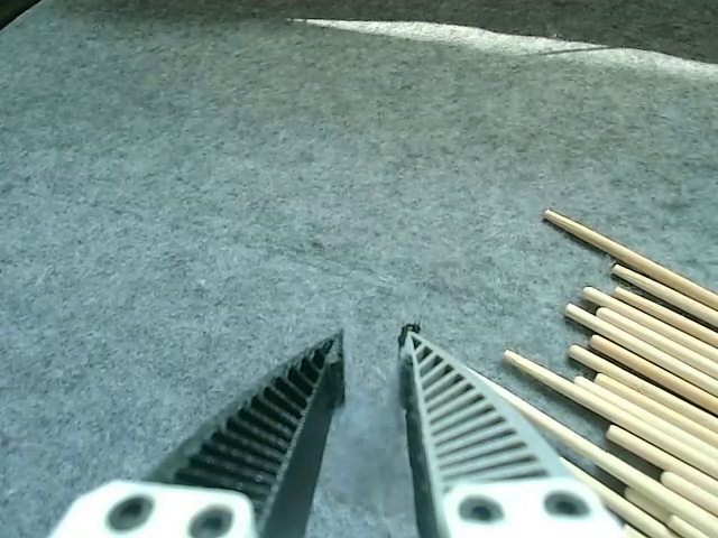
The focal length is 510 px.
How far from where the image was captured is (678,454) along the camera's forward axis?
0.178m

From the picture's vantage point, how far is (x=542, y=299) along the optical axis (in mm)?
224

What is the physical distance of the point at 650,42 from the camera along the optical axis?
319 mm

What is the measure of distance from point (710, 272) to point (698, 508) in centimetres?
10.4

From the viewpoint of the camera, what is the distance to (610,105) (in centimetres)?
29.0

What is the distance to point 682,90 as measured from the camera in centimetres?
29.1

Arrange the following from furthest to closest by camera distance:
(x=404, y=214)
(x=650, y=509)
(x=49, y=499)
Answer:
(x=404, y=214) > (x=49, y=499) > (x=650, y=509)

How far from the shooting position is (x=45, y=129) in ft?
1.089

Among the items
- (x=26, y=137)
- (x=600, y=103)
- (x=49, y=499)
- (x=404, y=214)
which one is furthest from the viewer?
(x=26, y=137)

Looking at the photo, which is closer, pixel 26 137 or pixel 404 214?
pixel 404 214

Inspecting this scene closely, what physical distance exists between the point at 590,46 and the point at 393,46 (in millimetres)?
127

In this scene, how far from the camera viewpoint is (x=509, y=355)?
0.206 metres

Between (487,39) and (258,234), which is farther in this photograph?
(487,39)

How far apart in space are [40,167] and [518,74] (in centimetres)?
29.9

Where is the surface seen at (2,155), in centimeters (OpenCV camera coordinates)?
(-22.5, -7.2, 32.1)

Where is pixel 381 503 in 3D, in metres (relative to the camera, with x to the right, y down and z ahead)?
(0.008, 0.085, 0.183)

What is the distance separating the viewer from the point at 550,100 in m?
0.298

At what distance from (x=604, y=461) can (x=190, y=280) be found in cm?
19.4

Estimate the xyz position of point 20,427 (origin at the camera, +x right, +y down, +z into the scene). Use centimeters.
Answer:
(-14.3, 6.7, 21.4)

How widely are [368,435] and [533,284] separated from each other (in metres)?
0.100

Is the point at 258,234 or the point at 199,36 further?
the point at 199,36

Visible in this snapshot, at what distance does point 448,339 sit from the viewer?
21.8 cm

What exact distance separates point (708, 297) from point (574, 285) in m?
0.051
